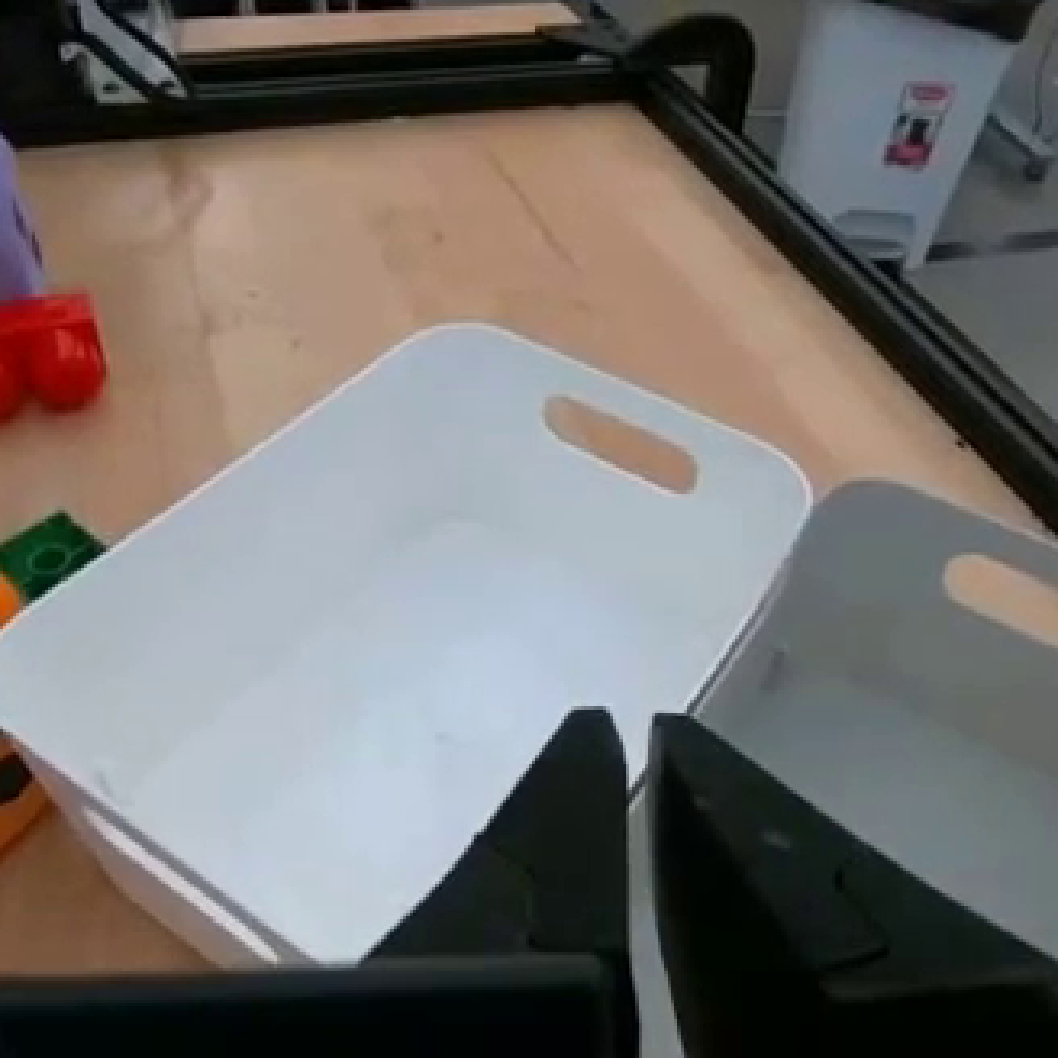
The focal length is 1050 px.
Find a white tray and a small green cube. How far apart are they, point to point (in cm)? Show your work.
White tray: at (282, 695), depth ≈ 32.8 cm
Small green cube: at (53, 549), depth ≈ 33.9 cm
Difference in the image plane ≈ 9.0 cm
Depth difference = 33.9 - 32.8 = 1.1 cm
Total distance = √(difference in the image plane² + depth difference²) = √(9.0² + 1.1²) = 9.1 cm
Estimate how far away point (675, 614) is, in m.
0.36
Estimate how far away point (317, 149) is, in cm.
60.0
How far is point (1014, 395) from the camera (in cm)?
44.9
